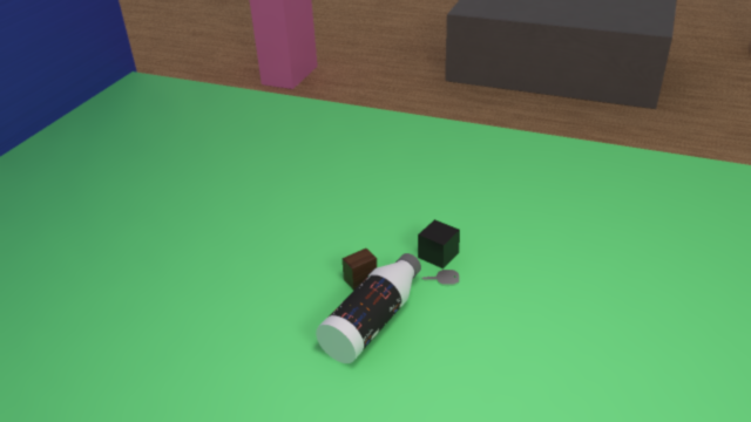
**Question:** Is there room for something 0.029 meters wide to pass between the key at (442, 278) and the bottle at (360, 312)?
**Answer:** no

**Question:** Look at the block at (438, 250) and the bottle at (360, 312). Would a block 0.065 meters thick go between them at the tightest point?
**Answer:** no

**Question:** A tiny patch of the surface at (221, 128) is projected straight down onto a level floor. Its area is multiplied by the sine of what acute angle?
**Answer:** 90°

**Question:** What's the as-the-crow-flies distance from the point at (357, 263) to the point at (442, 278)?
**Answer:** 0.110 meters

